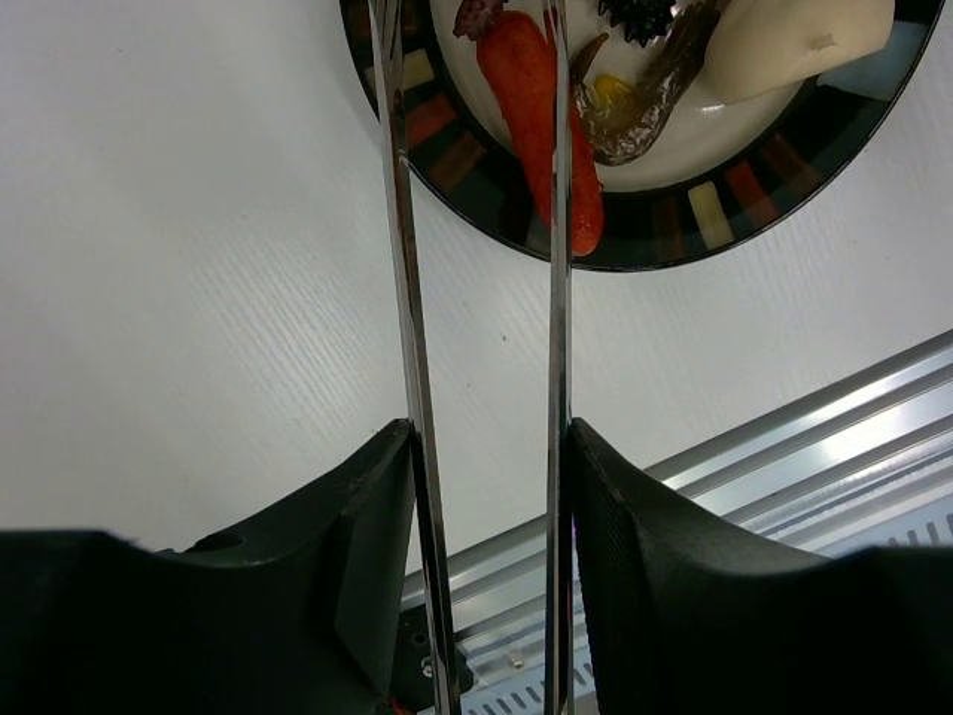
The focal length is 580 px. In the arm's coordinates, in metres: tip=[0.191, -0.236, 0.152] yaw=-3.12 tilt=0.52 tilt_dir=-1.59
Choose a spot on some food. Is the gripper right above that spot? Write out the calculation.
Food: pixel (769, 43)
Going straight down, the gripper lands at: (485, 297)
Gap right in the picture ~ 0.094 m
Gap up in the picture ~ 0.100 m
Picture right, in the arm's axes = (cos(yaw), sin(yaw)) = (cos(-3.12), sin(-3.12)) = (-1.000, -0.022)
Picture up, in the arm's axes = (-sin(yaw), cos(yaw)) = (0.022, -1.000)
Move = gap right * picture right + gap up * picture up = 0.094 * (-1.000, -0.022) + 0.100 * (0.022, -1.000) = (-0.092, -0.102) m
Goal = tip + move = (0.191, -0.236) + (-0.092, -0.102) = (0.099, -0.338) m
Length of the move = sqrt((-0.092)**2 + (-0.102)**2) = 0.137 m
Lined up (within 0.02 m)? 0.137 >= 0.02, so no
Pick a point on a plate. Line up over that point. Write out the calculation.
Plate: pixel (725, 172)
Going straight down, the gripper lands at: (485, 297)
Gap right in the picture ~ 0.103 m
Gap up in the picture ~ 0.058 m
Picture right, in the arm's axes = (cos(yaw), sin(yaw)) = (cos(-3.12), sin(-3.12)) = (-1.000, -0.022)
Picture up, in the arm's axes = (-sin(yaw), cos(yaw)) = (0.022, -1.000)
Move = gap right * picture right + gap up * picture up = 0.103 * (-1.000, -0.022) + 0.058 * (0.022, -1.000) = (-0.102, -0.060) m
Goal = tip + move = (0.191, -0.236) + (-0.102, -0.060) = (0.089, -0.296) m
Length of the move = sqrt((-0.102)**2 + (-0.060)**2) = 0.118 m
Lined up already (within 0.02 m)? 0.118 >= 0.02, so no
